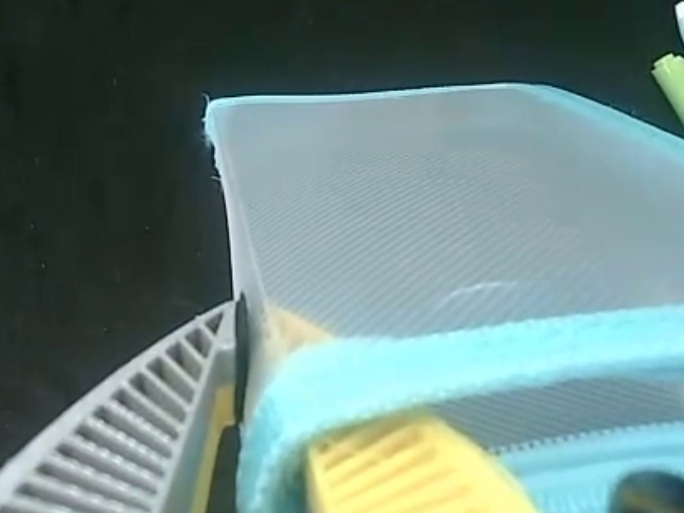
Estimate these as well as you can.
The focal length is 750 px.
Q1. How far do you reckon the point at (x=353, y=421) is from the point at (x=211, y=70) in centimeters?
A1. about 22.7 centimeters

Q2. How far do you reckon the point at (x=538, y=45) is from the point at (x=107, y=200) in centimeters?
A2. about 18.1 centimeters

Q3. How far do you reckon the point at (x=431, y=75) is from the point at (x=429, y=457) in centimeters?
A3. about 22.6 centimeters

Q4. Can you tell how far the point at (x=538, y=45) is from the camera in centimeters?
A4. about 29.7 centimeters

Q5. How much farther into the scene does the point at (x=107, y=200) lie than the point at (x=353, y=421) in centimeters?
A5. about 19.7 centimeters

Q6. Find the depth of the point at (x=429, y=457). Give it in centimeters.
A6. about 9.2 centimeters

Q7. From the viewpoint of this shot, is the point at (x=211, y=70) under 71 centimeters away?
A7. yes

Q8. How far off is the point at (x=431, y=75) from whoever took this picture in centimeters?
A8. about 29.6 centimeters

